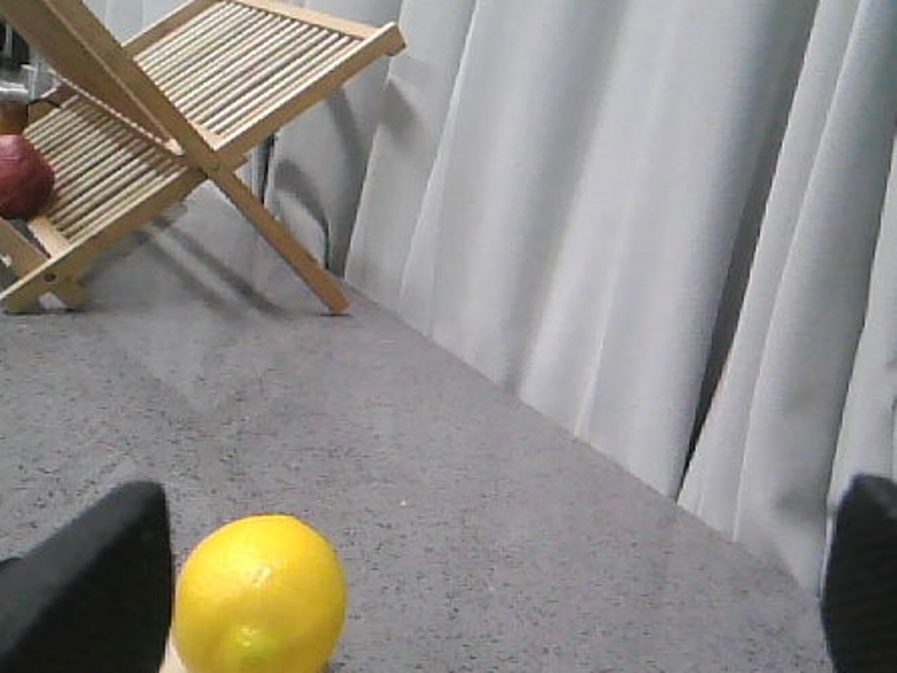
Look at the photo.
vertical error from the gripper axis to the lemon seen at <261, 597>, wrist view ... 6.2 inches down
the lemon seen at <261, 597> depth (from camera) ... 13.8 inches
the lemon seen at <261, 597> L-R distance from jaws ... 3.5 inches to the left
